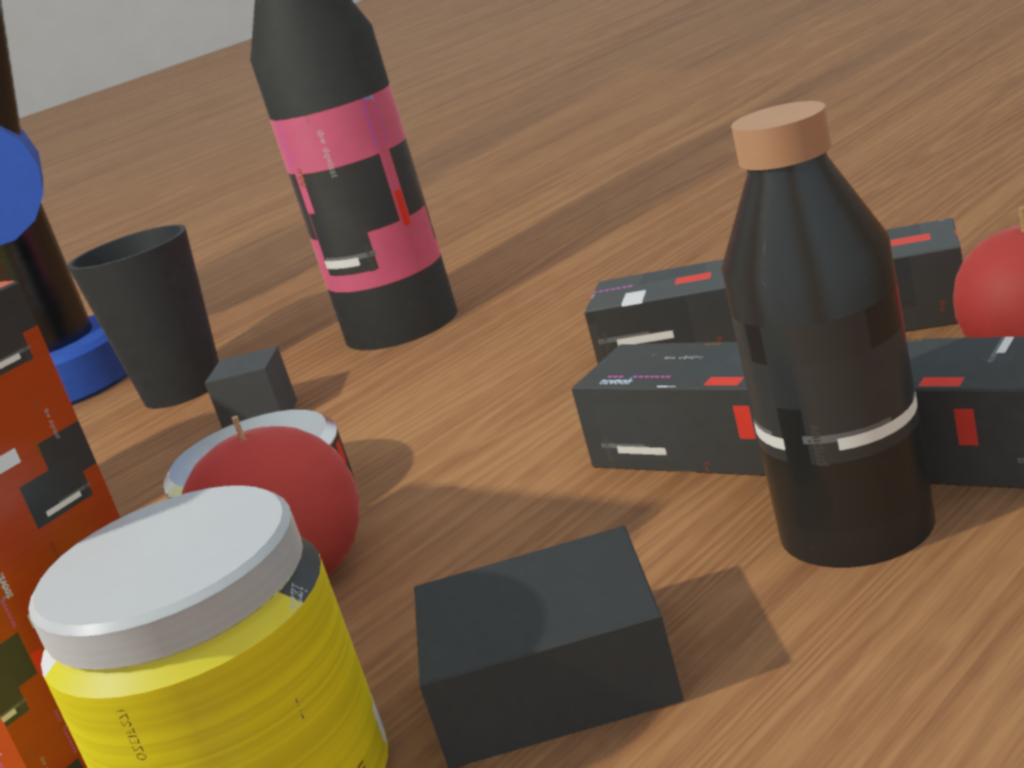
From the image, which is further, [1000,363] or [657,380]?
[657,380]

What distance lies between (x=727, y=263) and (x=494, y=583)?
5.22 inches

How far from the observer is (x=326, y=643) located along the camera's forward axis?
37.5 cm

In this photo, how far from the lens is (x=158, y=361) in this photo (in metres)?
0.791

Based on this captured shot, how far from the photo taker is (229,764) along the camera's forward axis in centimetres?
35.5

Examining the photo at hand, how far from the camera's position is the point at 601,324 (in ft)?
2.115

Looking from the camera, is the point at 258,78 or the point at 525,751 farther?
the point at 258,78

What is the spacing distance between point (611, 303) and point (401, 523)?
0.530 feet

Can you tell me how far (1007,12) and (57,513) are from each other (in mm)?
1103

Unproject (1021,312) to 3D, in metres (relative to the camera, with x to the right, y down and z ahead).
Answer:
(0.204, -0.029, 0.513)

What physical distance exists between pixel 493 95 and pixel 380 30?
54.87 inches

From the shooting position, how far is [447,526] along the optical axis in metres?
0.553

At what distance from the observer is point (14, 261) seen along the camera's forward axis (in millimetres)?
845

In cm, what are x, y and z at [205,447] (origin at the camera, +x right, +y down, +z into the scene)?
(-14.9, 3.1, 62.0)

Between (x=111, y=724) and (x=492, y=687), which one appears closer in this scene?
(x=111, y=724)

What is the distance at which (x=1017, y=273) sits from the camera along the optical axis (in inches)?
20.21

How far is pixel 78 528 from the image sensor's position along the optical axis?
1.398 ft
